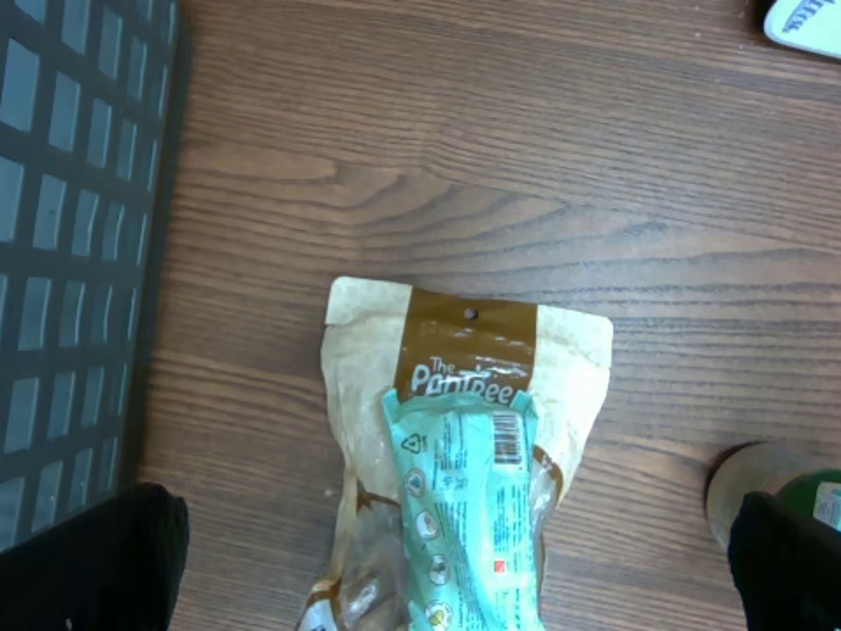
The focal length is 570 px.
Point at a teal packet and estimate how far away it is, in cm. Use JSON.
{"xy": [463, 437], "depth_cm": 26.6}
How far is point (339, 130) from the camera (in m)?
0.318
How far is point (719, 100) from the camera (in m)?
0.314
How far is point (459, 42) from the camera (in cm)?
31.8
